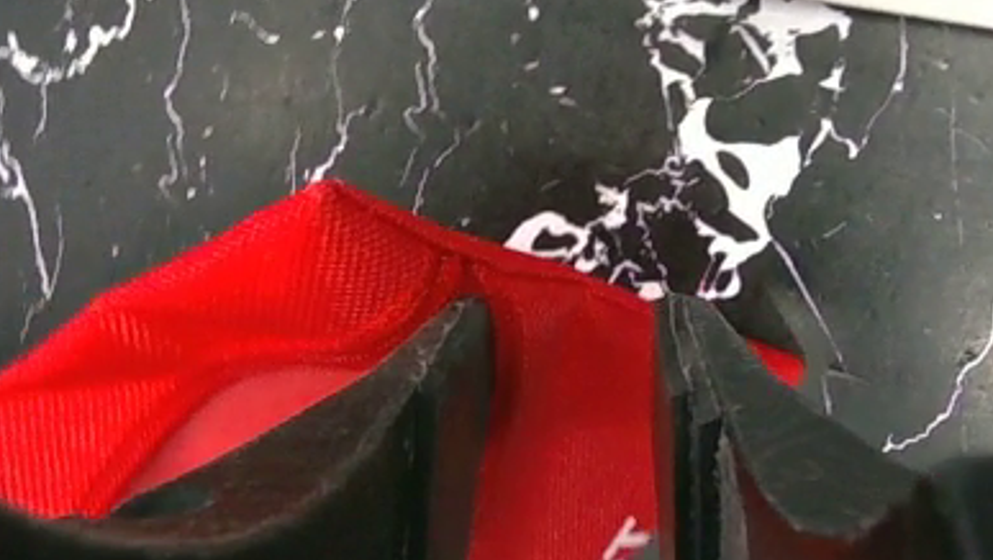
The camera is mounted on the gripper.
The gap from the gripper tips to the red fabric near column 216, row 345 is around 6 cm.
